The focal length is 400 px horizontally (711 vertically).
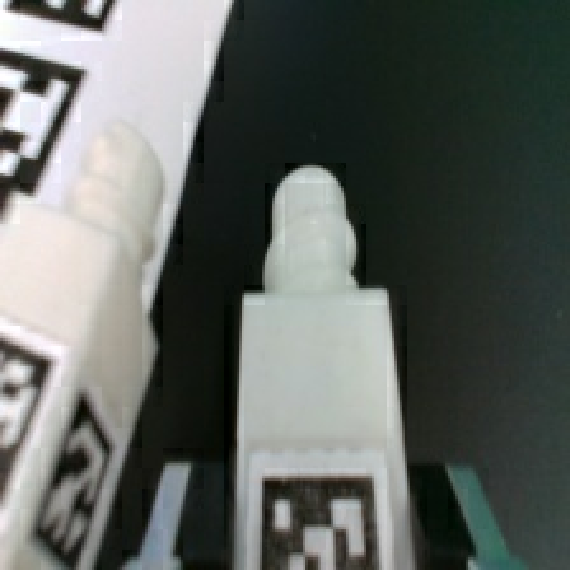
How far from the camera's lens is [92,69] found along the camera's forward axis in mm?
161

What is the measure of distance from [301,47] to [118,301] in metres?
0.101

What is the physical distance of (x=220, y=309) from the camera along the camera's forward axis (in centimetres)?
12.5

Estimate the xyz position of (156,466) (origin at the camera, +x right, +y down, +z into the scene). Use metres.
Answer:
(-0.036, 0.028, 0.109)

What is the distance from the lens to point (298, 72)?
162 mm

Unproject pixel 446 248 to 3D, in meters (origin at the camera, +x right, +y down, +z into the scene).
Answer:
(0.052, -0.006, 0.133)

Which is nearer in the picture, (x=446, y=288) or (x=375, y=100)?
(x=446, y=288)

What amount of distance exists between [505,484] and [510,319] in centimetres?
3.1

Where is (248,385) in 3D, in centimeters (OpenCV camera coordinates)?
(-0.8, 1.1, 7.6)

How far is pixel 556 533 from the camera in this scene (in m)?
0.103

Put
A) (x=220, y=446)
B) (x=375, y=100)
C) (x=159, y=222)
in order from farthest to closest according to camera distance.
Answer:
(x=375, y=100) → (x=159, y=222) → (x=220, y=446)

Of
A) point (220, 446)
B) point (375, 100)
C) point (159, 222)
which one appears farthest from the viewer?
point (375, 100)

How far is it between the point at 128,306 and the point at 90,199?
2.0 cm

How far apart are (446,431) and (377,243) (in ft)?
0.131

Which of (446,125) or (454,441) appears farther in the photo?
(446,125)

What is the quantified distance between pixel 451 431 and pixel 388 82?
8.3 centimetres

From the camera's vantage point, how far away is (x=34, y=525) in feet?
0.258

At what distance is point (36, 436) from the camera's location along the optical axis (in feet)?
0.262

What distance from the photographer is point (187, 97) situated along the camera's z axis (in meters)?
0.155

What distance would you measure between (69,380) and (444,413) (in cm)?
9.5

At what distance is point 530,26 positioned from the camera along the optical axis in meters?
0.172

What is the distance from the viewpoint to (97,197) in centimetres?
10.7
